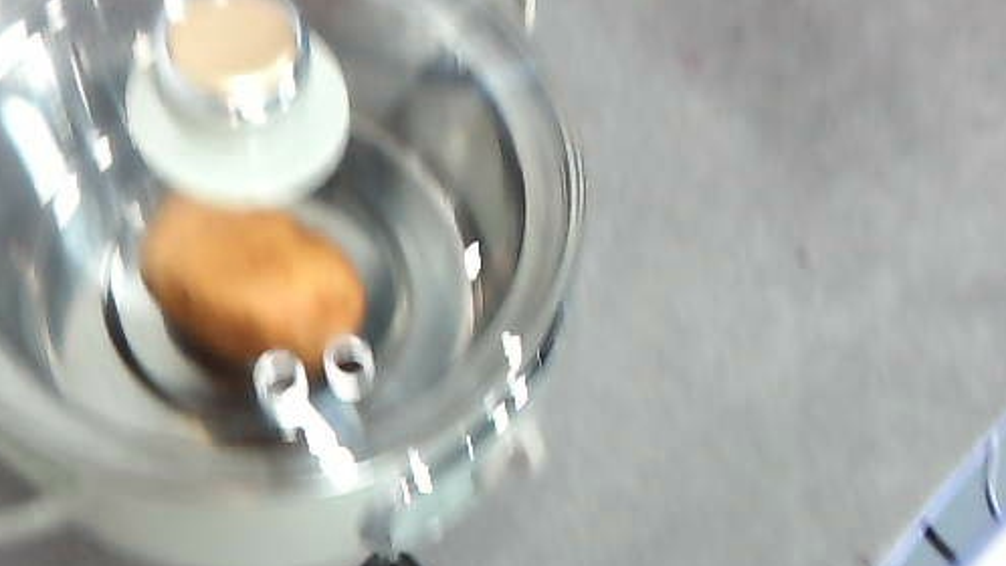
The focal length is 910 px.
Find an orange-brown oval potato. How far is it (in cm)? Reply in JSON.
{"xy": [245, 281], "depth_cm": 35.6}
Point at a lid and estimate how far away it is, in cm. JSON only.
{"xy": [79, 89], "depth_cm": 35.9}
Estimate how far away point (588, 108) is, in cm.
51.9
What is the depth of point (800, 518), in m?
0.441
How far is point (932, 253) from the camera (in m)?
0.501
